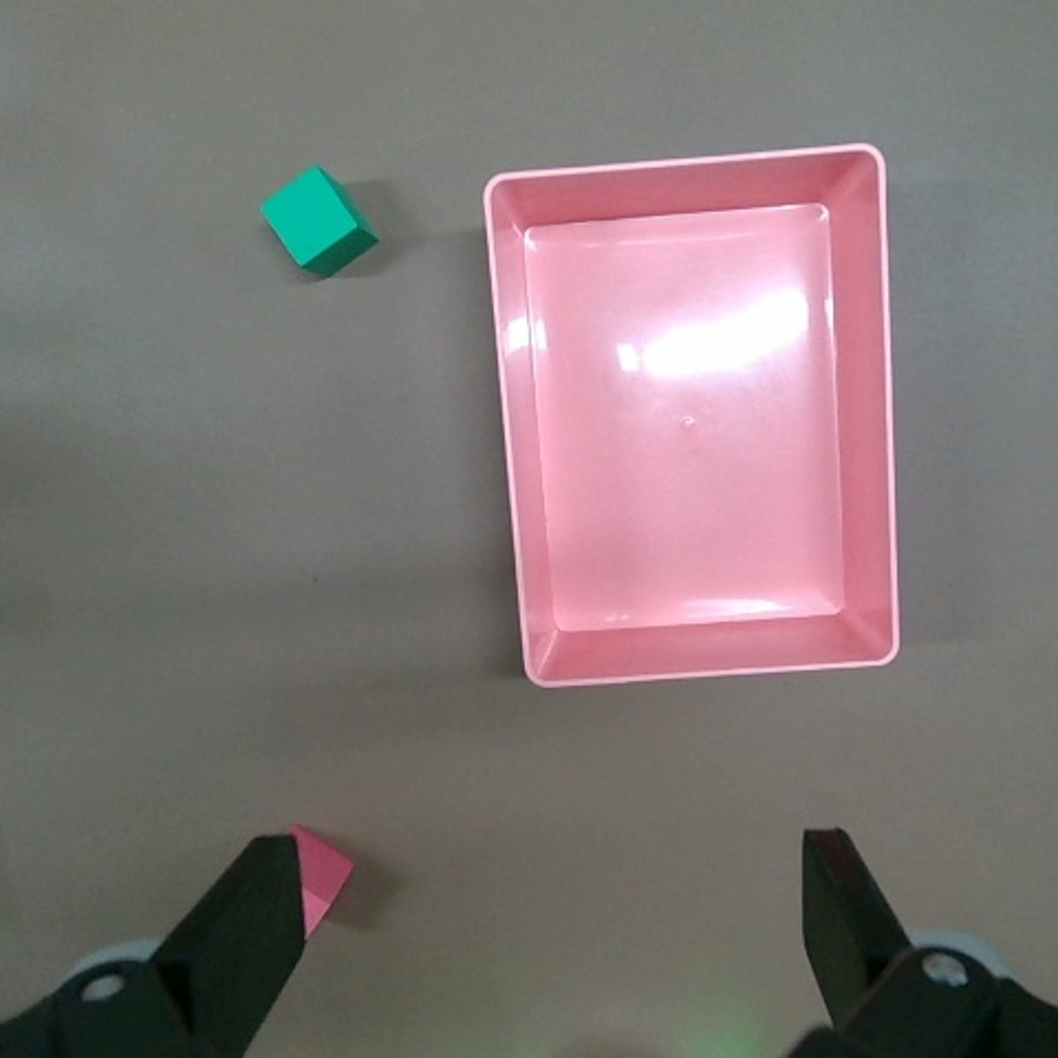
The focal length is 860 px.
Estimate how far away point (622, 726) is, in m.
0.656
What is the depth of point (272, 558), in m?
0.646
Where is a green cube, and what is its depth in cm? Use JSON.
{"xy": [311, 214], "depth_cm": 56.3}
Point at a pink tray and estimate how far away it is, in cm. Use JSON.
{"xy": [695, 307], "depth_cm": 60.9}
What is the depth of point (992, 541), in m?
0.627
